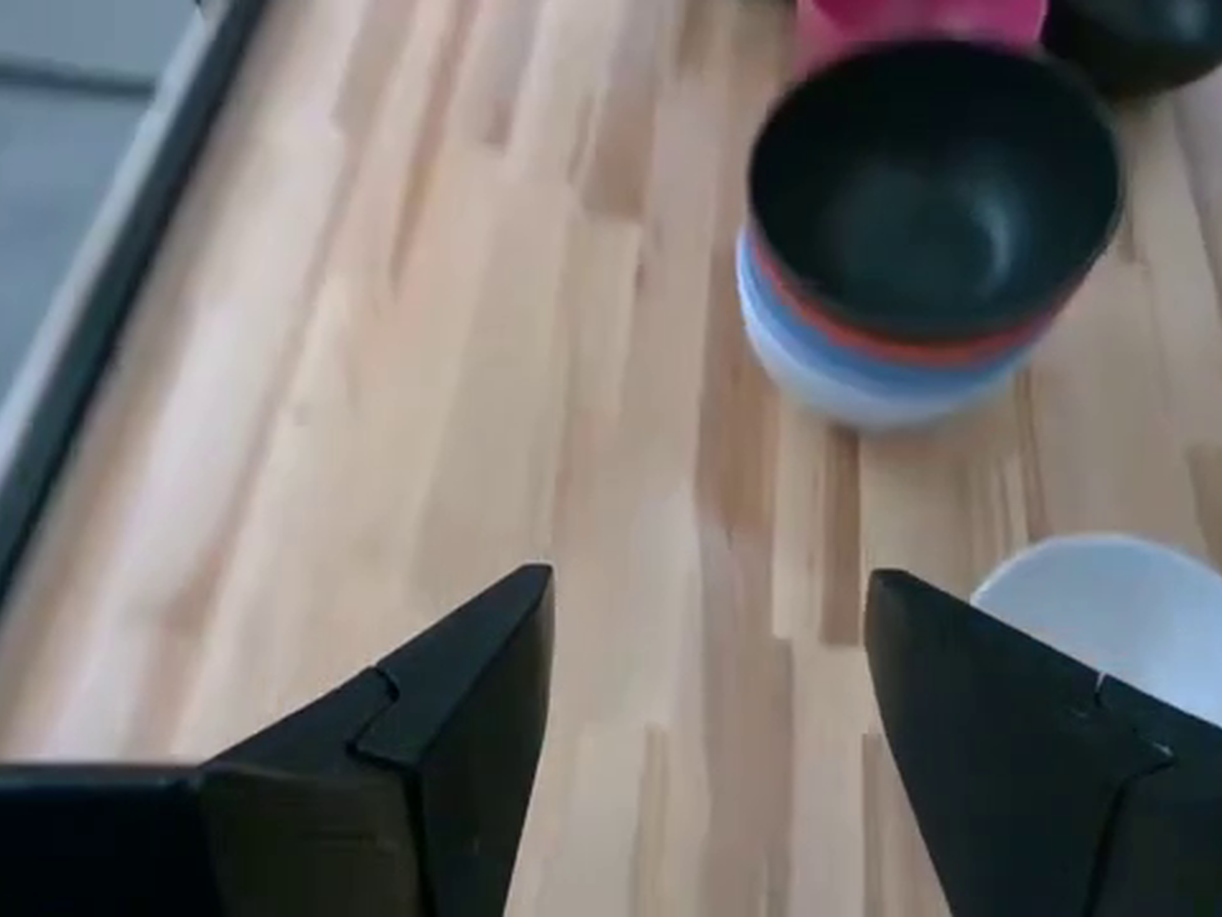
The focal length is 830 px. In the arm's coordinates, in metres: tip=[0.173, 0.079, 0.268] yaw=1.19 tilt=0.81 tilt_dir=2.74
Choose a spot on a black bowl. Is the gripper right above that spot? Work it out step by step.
Black bowl: pixel (935, 154)
Spot straight below the gripper: (656, 793)
Gap right in the image ~ 0.135 m
Gap up in the image ~ 0.285 m
Image right, in the arm's axes = (cos(yaw), sin(yaw)) = (cos(1.19), sin(1.19)) = (0.372, 0.928)
Image up, in the arm's axes = (-sin(yaw), cos(yaw)) = (-0.928, 0.372)
Move = gap right * image right + gap up * image up = 0.135 * (0.372, 0.928) + 0.285 * (-0.928, 0.372) = (-0.214, 0.231) m
Target = tip + move = (0.173, 0.079) + (-0.214, 0.231) = (-0.041, 0.310) m
Distance to move = sqrt((-0.214)**2 + 0.231**2) = 0.315 m
Lined up (within 0.02 m)? 0.315 >= 0.02, so no
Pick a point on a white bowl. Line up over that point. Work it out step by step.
White bowl: pixel (1111, 597)
Spot straight below the gripper: (656, 793)
Gap right in the image ~ 0.199 m
Gap up in the image ~ 0.076 m
Image right, in the arm's axes = (cos(yaw), sin(yaw)) = (cos(1.19), sin(1.19)) = (0.372, 0.928)
Image up, in the arm's axes = (-sin(yaw), cos(yaw)) = (-0.928, 0.372)
Move = gap right * image right + gap up * image up = 0.199 * (0.372, 0.928) + 0.076 * (-0.928, 0.372) = (0.003, 0.213) m
Target = tip + move = (0.173, 0.079) + (0.003, 0.213) = (0.176, 0.292) m
Distance to move = sqrt(0.003**2 + 0.213**2) = 0.213 m
Lined up to begin with (within 0.02 m)? 0.213 >= 0.02, so no
